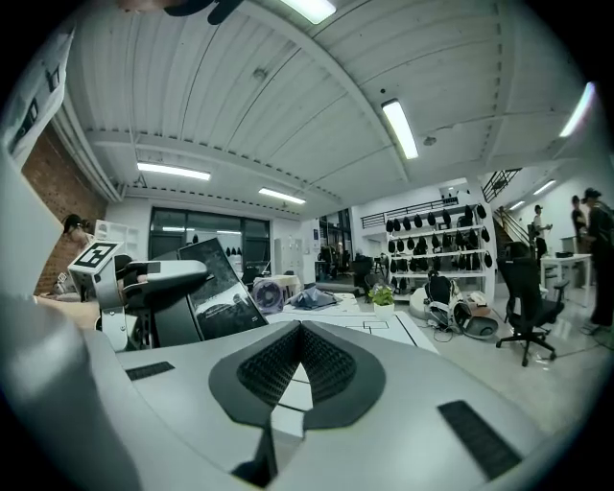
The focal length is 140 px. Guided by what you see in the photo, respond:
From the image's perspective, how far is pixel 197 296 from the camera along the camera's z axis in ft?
0.584

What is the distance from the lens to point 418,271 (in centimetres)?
249.1

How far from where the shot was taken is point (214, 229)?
387.3 cm

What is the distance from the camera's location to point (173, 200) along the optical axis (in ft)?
9.484

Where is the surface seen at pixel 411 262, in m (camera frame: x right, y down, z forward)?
(2.176, 0.227, 2.559)

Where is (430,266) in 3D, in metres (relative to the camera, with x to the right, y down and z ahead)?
(2.460, 0.292, 2.302)

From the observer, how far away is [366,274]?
3.294 m

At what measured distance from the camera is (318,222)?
5.712 m

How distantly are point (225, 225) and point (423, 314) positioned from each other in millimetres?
5177

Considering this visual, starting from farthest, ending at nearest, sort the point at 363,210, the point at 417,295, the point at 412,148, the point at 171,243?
the point at 363,210, the point at 171,243, the point at 417,295, the point at 412,148

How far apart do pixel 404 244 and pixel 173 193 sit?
5.579 metres

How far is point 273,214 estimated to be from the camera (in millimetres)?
4841

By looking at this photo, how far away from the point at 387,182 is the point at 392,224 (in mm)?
1206

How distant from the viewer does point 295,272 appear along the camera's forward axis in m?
4.665

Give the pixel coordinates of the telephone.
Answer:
(216, 287)

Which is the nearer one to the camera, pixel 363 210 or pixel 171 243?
pixel 171 243

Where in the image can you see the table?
(369, 330)

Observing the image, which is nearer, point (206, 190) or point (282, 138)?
point (282, 138)

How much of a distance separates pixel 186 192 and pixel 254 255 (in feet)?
8.892
